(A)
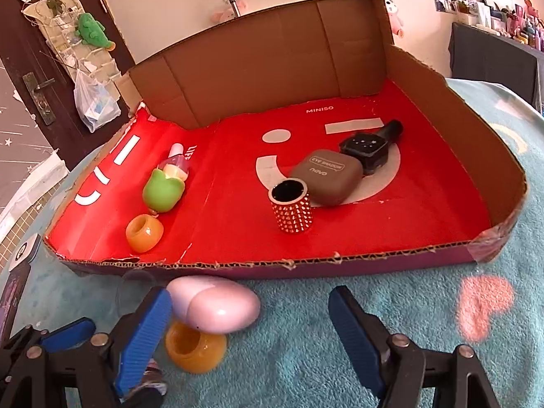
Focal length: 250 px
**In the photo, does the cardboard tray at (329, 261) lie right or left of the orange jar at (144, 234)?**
Right

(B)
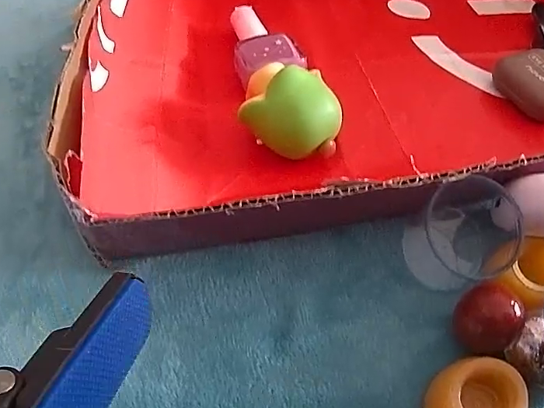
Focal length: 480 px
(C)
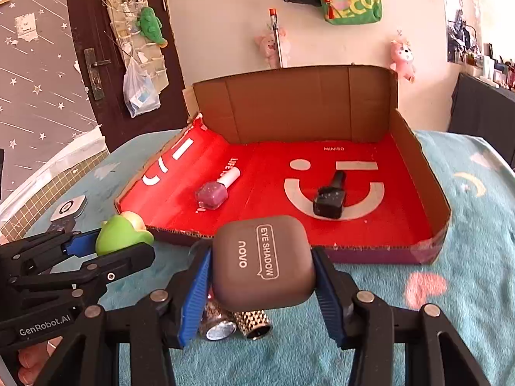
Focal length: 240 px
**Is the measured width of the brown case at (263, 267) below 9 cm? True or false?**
True

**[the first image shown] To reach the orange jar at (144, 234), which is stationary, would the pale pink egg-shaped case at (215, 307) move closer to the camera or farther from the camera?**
Farther

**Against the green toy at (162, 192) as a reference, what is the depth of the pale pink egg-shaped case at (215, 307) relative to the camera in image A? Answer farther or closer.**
Closer

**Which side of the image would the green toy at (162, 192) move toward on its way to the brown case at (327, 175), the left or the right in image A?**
Right

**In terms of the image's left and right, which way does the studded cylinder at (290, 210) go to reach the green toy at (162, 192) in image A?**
Left

